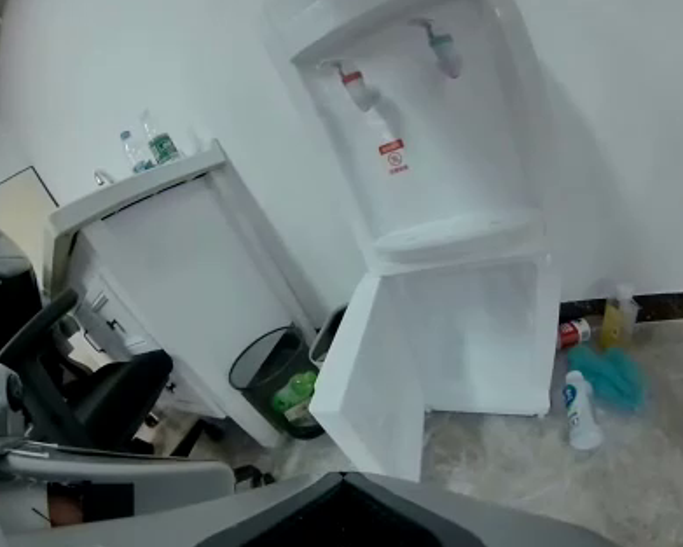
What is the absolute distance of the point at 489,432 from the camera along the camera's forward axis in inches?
17.79

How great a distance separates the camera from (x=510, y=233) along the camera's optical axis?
292 millimetres

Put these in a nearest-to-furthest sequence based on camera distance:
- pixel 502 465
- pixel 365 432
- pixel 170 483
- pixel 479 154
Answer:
pixel 170 483, pixel 365 432, pixel 479 154, pixel 502 465

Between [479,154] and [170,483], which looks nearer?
[170,483]

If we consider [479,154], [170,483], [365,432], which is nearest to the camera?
[170,483]

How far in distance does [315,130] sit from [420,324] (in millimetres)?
350

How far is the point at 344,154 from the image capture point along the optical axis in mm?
367

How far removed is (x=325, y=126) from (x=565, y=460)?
2.289 ft

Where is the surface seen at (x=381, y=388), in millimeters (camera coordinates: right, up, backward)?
(53, -148, -317)

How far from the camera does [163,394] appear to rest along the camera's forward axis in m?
0.703

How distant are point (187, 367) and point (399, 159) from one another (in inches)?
24.02

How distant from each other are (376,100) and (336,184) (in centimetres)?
12.4

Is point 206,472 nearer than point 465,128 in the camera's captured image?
Yes

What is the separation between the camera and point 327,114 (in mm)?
346

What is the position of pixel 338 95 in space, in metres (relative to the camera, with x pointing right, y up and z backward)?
(-0.005, 0.240, -0.337)

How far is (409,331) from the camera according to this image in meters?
0.471

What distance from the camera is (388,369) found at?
0.354 meters

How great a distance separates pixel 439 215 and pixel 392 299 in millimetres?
156

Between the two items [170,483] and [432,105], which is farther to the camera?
[432,105]

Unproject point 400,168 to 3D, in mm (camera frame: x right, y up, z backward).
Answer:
(80, 145, -360)

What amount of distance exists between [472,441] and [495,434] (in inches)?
2.05

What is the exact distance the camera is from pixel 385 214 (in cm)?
39.8

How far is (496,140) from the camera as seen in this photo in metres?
0.290
